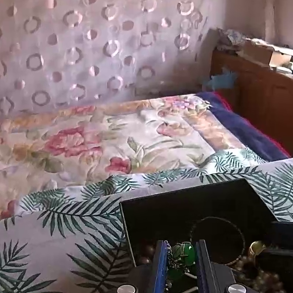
Input: I need to know: is the black open box @ 182,205 nearer the camera than the floral quilt @ 93,147 is?
Output: yes
Input: I need to know: is pixel 113,52 nearer the camera than pixel 27,162 is?
Output: no
Input: I need to know: is pixel 186,144 nearer the camera than pixel 285,291 is?
Output: no
Input: I need to know: is pixel 286,102 nearer the camera than pixel 181,85 is?
Output: yes
Input: Tell me how far into the scene pixel 5,145 sits, measured from the camera. (in cm) Just the number.
Output: 92.8
Input: How far is the black open box @ 182,205 from the floral quilt @ 93,147 (cm)? Just the number.
Output: 75.7
